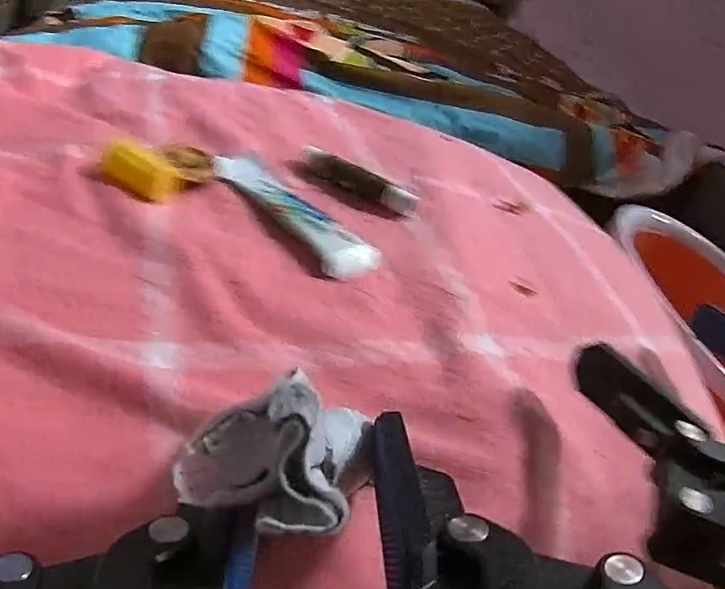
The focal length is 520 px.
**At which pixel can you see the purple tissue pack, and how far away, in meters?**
I don't see any purple tissue pack in this image.

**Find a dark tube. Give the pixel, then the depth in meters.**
x=359, y=181, 0.221 m

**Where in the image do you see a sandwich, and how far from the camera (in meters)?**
No sandwich in view, so I can't say.

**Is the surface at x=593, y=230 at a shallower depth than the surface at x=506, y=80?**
yep

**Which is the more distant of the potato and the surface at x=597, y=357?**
This image doesn't seem to have a potato in it.

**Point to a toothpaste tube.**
x=296, y=215

